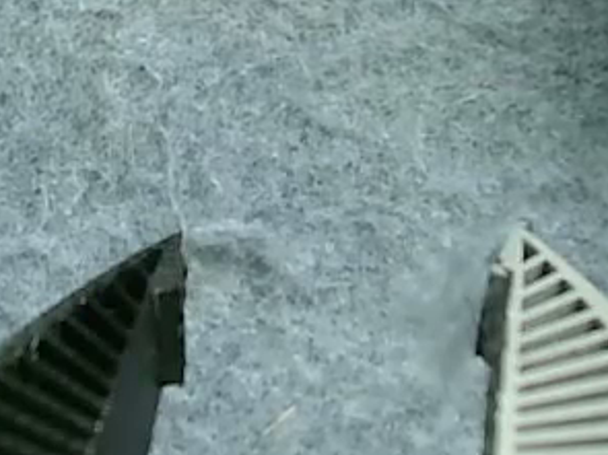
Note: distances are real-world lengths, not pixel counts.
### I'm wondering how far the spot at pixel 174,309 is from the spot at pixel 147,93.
Around 6.8 centimeters, point to point.

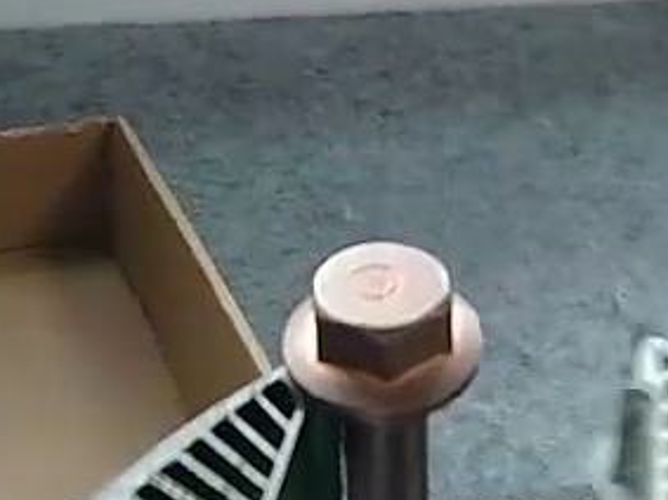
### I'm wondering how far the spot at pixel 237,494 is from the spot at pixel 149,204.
Around 25.7 centimeters, point to point.

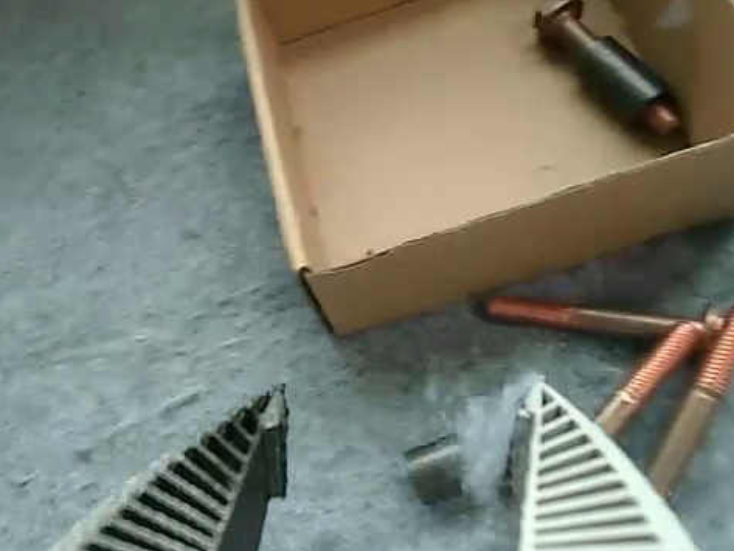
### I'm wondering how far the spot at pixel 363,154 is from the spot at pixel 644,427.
Around 14.5 centimeters, point to point.

